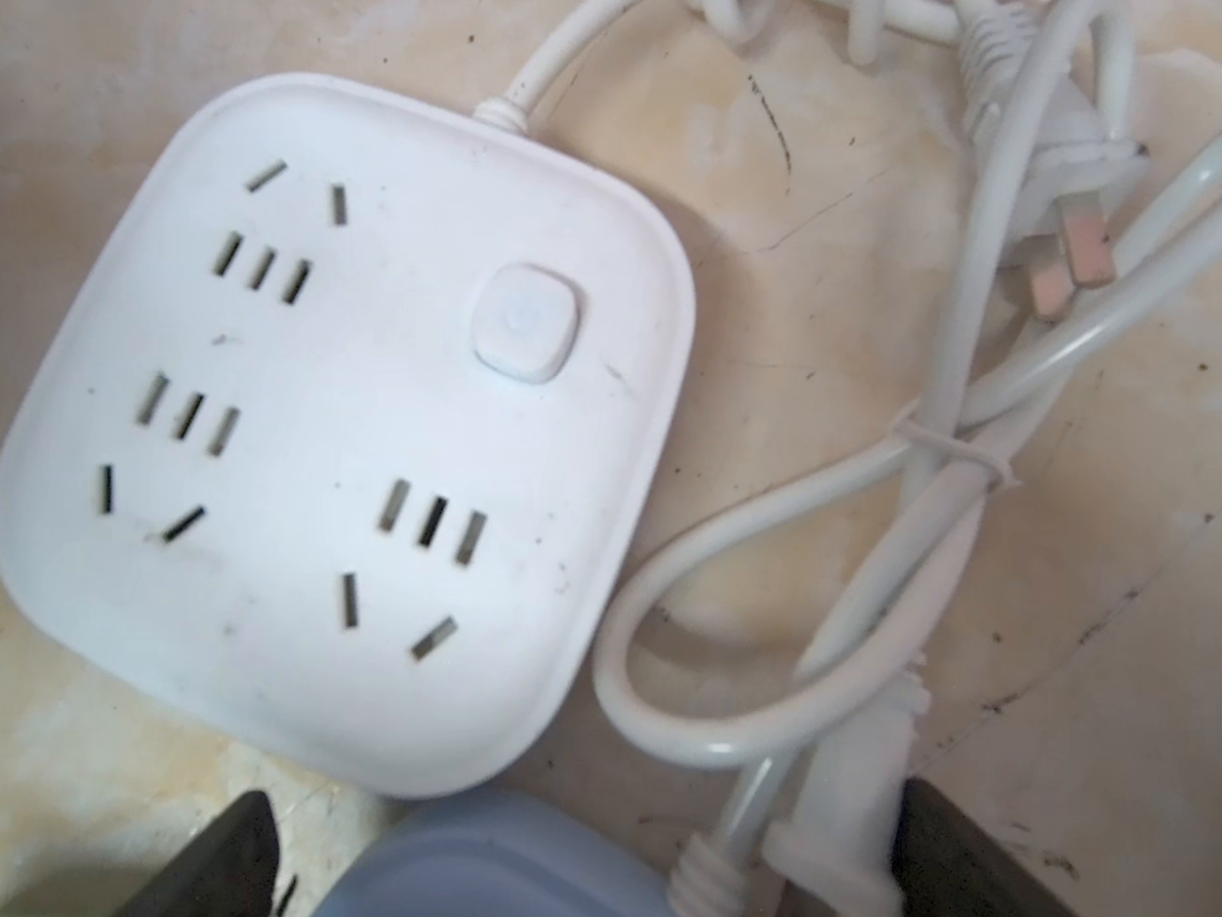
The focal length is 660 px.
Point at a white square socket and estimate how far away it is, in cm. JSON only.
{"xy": [313, 522], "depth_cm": 9.8}
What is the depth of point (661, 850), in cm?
11.5
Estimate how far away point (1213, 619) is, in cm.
12.0
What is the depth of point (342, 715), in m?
0.09
